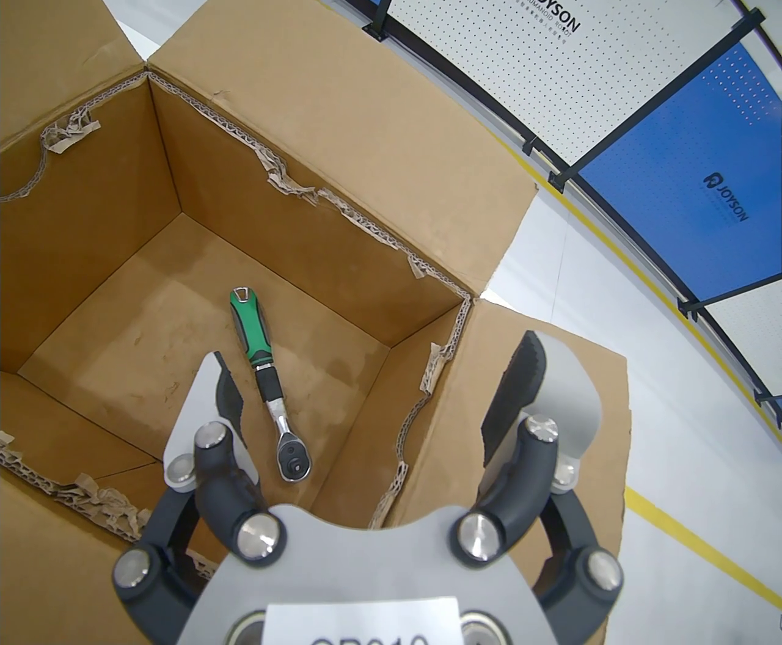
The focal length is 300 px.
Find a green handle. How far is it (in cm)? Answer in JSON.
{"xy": [248, 319], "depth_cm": 28.9}
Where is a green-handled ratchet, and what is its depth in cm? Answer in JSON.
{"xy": [294, 464], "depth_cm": 26.6}
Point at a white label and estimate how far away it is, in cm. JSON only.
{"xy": [430, 621], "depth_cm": 4.5}
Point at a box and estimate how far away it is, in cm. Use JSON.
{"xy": [275, 153], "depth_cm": 20.9}
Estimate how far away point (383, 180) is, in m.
0.220
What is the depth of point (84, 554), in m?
0.113
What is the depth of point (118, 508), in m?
0.139
